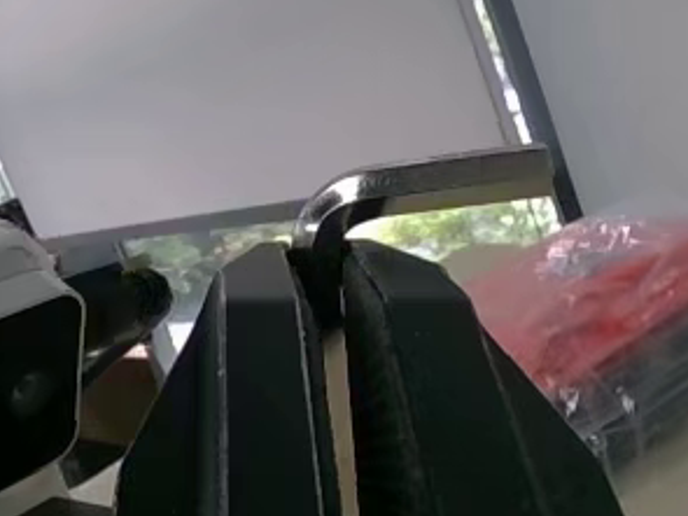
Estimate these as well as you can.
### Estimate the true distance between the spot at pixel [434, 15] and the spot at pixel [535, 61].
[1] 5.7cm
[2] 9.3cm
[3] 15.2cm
3

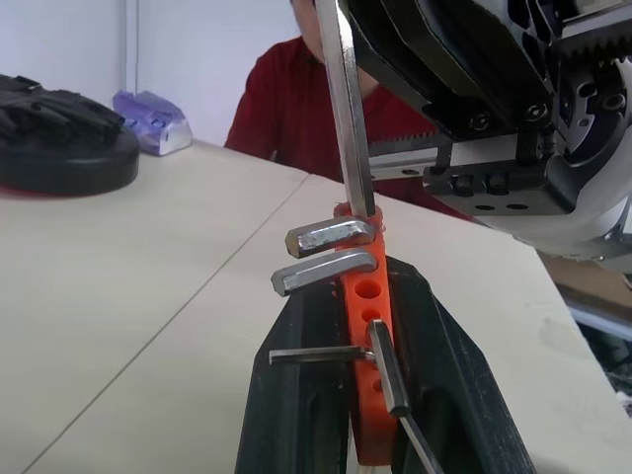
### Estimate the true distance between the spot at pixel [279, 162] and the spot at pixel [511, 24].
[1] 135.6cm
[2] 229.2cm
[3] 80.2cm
3

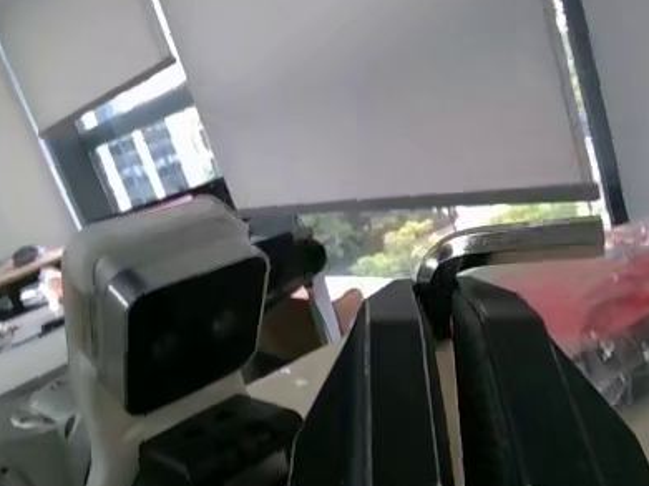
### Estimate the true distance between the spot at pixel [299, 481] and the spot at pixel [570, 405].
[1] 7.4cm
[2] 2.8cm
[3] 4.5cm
2

